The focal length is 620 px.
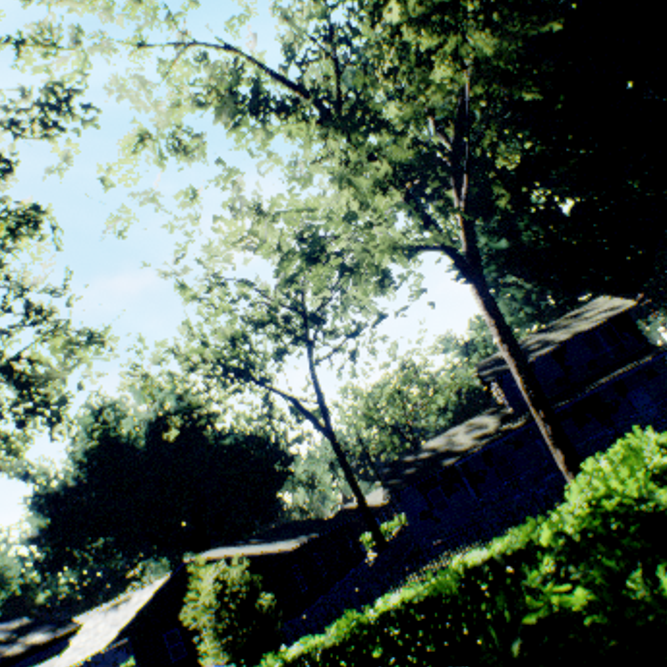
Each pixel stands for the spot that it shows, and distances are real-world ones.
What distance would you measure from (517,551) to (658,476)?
668cm

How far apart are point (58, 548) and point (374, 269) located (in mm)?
50153

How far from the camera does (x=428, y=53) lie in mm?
20945

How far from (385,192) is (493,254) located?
18.7 metres

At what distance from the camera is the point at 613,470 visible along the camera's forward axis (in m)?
9.24

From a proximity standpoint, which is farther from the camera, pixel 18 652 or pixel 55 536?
pixel 55 536

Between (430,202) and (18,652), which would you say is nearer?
(18,652)

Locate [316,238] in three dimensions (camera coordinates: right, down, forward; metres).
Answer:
(-0.52, -2.97, 18.69)

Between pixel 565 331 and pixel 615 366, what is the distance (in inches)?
175

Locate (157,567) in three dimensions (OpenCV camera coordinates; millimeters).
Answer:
(-18853, 24686, 69319)

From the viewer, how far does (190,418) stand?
6928 centimetres

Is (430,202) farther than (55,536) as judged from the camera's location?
No

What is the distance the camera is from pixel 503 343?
64.2ft

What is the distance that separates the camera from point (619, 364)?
40860mm

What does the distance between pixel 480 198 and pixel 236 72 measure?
20.9 meters

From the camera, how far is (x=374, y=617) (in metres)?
15.5

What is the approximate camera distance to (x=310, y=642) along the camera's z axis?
15.8 meters

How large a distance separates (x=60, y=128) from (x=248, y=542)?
3692 cm

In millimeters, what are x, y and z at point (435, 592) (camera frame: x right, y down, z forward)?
(2395, 5922, 15014)

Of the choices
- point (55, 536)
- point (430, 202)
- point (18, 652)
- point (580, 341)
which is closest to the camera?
point (18, 652)

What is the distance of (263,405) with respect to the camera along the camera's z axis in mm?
58137

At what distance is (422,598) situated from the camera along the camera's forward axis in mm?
15110

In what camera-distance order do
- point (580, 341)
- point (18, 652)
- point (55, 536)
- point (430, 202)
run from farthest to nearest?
1. point (55, 536)
2. point (580, 341)
3. point (430, 202)
4. point (18, 652)
